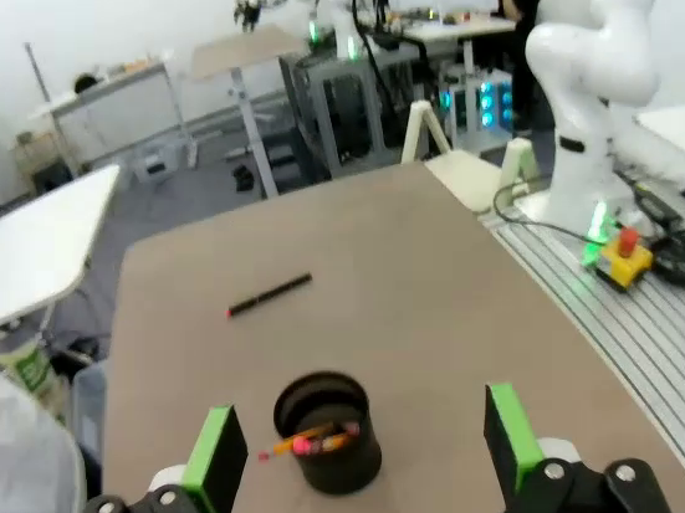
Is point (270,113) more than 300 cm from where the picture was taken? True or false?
True
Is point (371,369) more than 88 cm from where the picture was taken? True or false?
False
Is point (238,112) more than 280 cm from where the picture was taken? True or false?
True
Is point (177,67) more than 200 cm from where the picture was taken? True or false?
True
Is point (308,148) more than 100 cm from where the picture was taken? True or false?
True
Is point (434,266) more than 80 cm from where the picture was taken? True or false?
False
